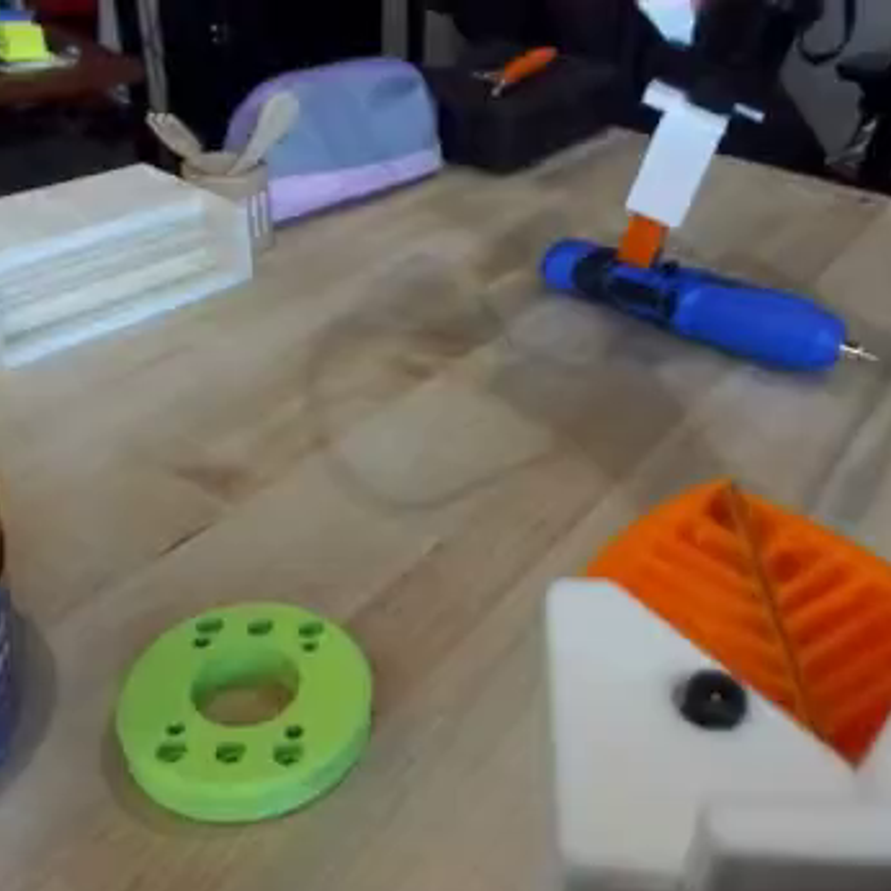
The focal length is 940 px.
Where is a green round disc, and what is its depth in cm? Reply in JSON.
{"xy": [222, 771], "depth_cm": 30.7}
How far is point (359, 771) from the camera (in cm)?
33.5
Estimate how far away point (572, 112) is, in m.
0.918
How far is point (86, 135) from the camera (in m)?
2.695
